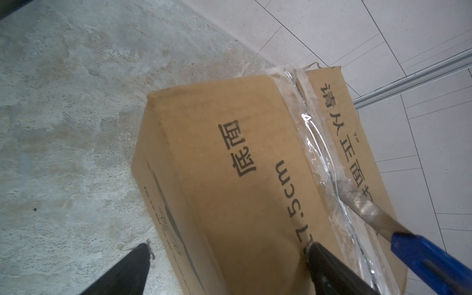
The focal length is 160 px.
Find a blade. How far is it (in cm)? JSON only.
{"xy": [377, 218], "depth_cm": 11.2}
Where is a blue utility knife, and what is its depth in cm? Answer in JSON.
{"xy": [420, 248], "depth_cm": 9.2}
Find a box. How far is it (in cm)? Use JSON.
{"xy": [228, 184], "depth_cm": 7.3}
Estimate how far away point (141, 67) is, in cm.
25.1
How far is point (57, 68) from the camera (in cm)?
19.5
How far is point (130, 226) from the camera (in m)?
0.203
